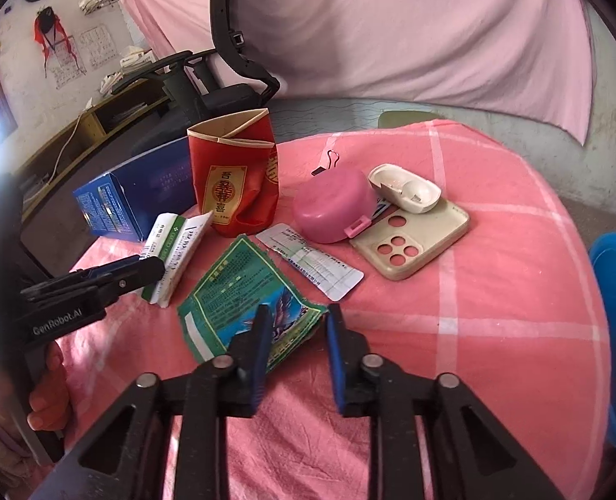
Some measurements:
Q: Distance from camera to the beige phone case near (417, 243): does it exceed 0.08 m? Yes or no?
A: Yes
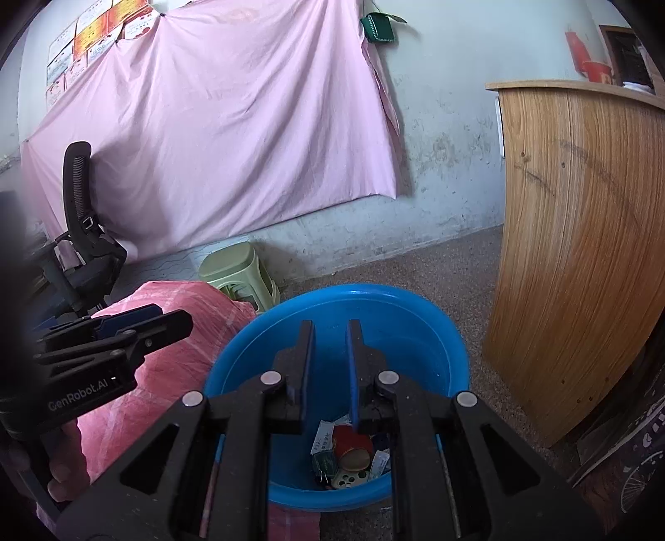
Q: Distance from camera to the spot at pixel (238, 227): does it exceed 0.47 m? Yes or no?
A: Yes
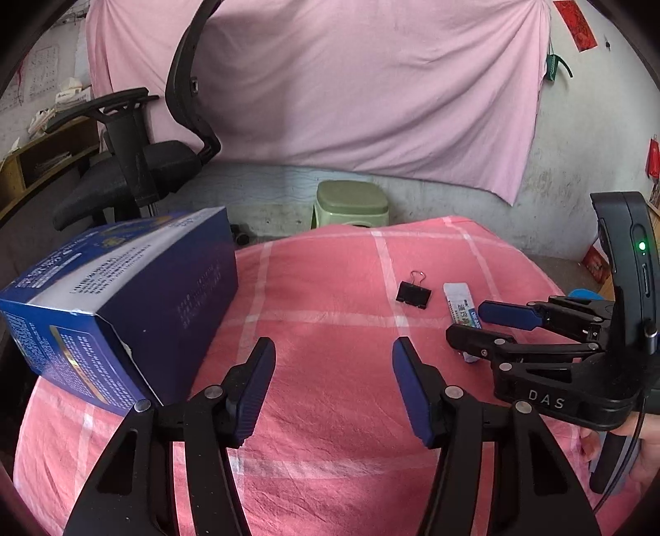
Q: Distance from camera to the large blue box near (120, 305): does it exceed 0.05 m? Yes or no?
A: Yes
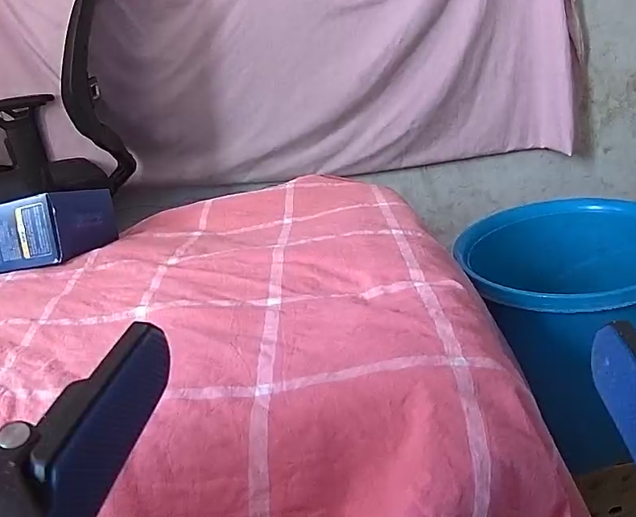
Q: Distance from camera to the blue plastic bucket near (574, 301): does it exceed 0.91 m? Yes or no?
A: No
